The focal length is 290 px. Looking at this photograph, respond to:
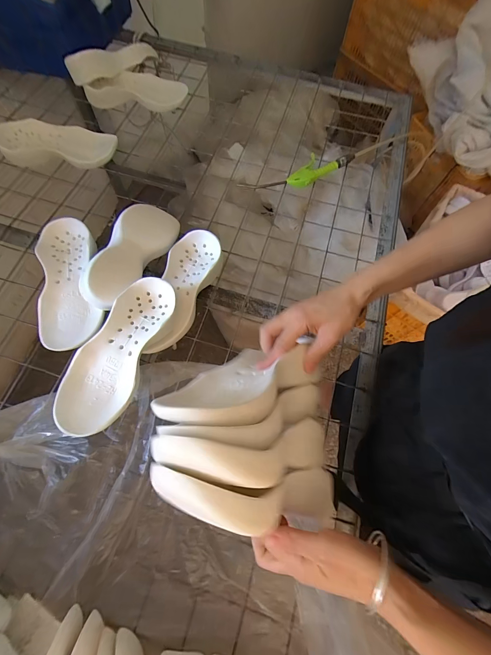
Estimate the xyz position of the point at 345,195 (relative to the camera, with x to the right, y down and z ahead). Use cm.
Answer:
(29.1, -38.6, 84.0)

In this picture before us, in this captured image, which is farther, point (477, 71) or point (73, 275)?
point (477, 71)

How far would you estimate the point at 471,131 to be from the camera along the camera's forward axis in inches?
44.68

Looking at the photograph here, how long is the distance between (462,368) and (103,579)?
496 mm

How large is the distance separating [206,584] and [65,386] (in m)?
0.344

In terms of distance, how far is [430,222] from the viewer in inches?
46.19

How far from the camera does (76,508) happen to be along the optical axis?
43.7 cm

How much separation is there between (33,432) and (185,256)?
1.262ft

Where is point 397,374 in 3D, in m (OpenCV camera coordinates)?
(0.222, 0.068, 0.432)

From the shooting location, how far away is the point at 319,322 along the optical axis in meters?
0.338

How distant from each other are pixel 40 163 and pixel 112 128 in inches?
22.08

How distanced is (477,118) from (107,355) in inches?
62.40

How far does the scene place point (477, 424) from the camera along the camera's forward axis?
0.216 m

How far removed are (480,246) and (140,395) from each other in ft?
1.679

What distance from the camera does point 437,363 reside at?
0.263 meters

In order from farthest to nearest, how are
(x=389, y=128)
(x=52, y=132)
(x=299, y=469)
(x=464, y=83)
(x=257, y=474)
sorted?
(x=464, y=83) > (x=389, y=128) > (x=52, y=132) > (x=299, y=469) > (x=257, y=474)

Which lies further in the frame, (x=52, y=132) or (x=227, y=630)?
(x=52, y=132)

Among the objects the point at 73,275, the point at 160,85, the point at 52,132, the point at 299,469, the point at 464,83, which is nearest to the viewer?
the point at 299,469

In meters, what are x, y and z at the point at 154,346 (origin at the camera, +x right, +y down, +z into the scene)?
(-0.155, 0.032, 0.500)

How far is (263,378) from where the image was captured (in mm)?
331

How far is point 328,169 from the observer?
0.684 meters

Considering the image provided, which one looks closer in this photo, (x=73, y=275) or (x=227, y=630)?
(x=227, y=630)

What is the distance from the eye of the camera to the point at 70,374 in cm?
43.8
